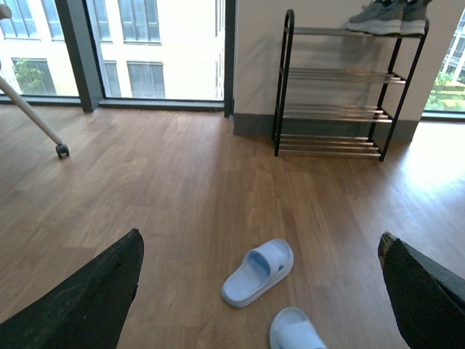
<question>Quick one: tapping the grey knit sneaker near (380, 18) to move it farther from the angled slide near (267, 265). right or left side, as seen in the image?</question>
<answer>Left.</answer>
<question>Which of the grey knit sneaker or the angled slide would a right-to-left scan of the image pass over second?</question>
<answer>The angled slide.</answer>
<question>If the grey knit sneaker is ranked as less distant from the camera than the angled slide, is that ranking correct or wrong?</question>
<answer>Wrong.</answer>
